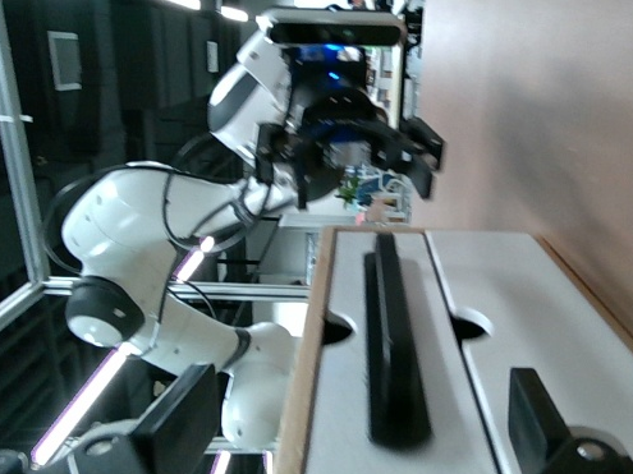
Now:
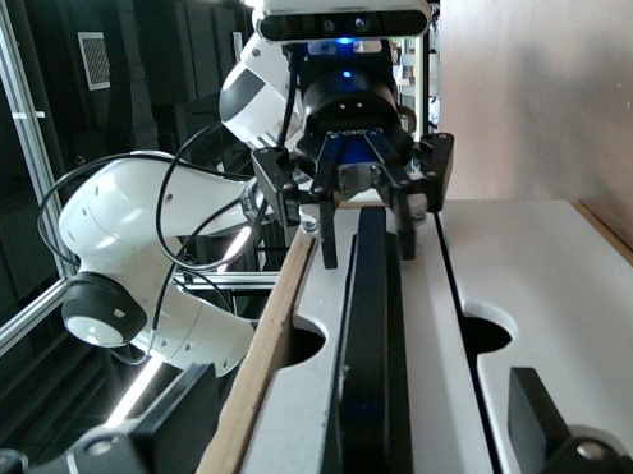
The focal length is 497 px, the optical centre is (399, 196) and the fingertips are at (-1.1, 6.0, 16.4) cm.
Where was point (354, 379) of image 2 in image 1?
[396, 348]
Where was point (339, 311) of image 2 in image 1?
[361, 308]
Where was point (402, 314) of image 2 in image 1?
[409, 314]
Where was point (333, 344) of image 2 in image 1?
[362, 332]
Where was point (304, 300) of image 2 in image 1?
[333, 299]
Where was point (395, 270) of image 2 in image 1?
[399, 280]
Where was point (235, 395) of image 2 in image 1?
[298, 366]
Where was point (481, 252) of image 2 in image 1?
[461, 270]
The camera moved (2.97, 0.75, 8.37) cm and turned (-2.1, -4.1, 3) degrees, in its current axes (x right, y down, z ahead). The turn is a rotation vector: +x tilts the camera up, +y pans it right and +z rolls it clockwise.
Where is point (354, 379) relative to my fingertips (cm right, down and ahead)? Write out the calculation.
Match in image 1: (396, 348)
Lens distortion: small
With the camera's turn undone = (396, 348) rotated by (2.1, 4.1, -3) degrees = (439, 328)
Shift in x = 439 - 354 = 85 px
Pixels from centre = 439 - 399 = 40 px
Depth = (focal length · move right - pixels from centre · move ahead) / shift = (497 · 2.97 - 40 · 8.37) / 85 = (1476.09 - 334.8) / 85 = 1141.29 / 85 = 13.4 cm
Right of the camera = (x - centre x) · depth / focal length = (354 - 399) · 13.4 / 497 = -1.2 cm
Down from the camera = (y - centre y) · depth / focal length = (379 - 196) · 13.4 / 497 = 4.9 cm
Offset = (right, down, depth) - fingertips = (-1.2, 4.9, 13.4) - (-1.1, 6.0, 16.4) = (-0.1, -1.1, -3.0) cm
Is that point where the fingertips would close? maybe
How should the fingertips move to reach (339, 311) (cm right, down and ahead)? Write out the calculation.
Match in image 1: (361, 308)
Lens distortion: small
With the camera's turn undone = (361, 308) rotated by (2.1, 4.1, -3) degrees = (402, 290)
Shift in x = 402 - 339 = 63 px
Pixels from centre = 402 - 399 = 3 px
Depth = (focal length · move right - pixels from centre · move ahead) / shift = (497 · 2.97 - 3 · 8.37) / 63 = (1476.09 - 25.11) / 63 = 1450.98 / 63 = 23.0 cm
Right of the camera = (x - centre x) · depth / focal length = (339 - 399) · 23.0 / 497 = -2.8 cm
Down from the camera = (y - centre y) · depth / focal length = (311 - 196) · 23.0 / 497 = 5.3 cm
Offset = (right, down, depth) - fingertips = (-2.8, 5.3, 23.0) - (-1.1, 6.0, 16.4) = (-1.7, -0.7, 6.6) cm
Is that point where the fingertips would close? no
